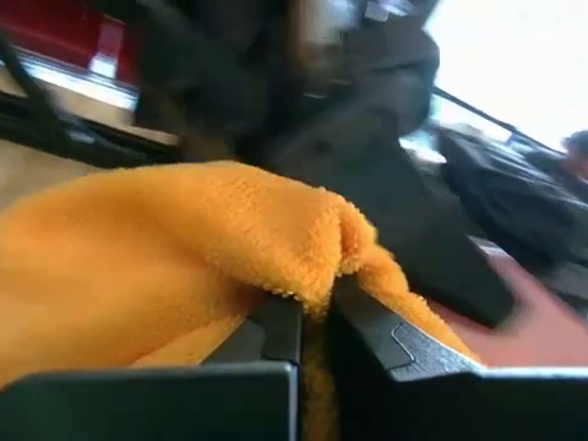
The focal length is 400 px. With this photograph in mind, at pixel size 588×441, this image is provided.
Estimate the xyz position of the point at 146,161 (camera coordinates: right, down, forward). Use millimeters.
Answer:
(-176, -71, 465)

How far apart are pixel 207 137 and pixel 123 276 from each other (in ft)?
0.20

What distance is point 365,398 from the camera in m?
0.06

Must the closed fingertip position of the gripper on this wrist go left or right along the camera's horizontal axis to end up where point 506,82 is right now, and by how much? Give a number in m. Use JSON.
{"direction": "right", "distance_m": 1.515}

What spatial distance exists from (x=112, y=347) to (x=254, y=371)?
68 millimetres

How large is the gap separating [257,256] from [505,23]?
322.8 cm

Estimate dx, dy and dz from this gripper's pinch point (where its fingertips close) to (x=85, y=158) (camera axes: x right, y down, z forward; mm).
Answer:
(-241, -88, 324)

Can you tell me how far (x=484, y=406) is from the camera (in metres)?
0.04

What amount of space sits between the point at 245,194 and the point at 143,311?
3.6 cm

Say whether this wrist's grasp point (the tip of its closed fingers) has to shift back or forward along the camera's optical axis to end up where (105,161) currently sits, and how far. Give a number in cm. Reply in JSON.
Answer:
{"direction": "forward", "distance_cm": 33.6}

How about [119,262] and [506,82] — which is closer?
[119,262]

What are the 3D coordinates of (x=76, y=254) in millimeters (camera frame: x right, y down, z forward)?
(-57, 9, 102)

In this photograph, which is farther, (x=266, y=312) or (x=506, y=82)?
(x=506, y=82)

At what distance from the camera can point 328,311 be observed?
0.09m

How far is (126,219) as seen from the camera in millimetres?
102

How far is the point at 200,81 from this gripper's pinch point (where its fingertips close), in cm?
7.7

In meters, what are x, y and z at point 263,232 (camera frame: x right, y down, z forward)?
(-0.007, 0.003, 0.091)

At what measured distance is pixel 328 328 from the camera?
3.35 inches

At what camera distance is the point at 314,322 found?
8.7cm

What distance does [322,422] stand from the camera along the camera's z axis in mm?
80

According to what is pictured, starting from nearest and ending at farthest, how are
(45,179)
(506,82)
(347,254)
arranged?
1. (347,254)
2. (45,179)
3. (506,82)

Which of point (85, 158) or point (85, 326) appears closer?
point (85, 326)

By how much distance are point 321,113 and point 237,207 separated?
42 millimetres

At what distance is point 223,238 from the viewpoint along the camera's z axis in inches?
3.56

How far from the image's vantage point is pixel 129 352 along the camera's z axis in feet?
0.29

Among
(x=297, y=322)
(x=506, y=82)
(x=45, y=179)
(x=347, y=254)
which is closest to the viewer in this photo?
(x=297, y=322)

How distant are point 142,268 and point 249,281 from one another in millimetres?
28
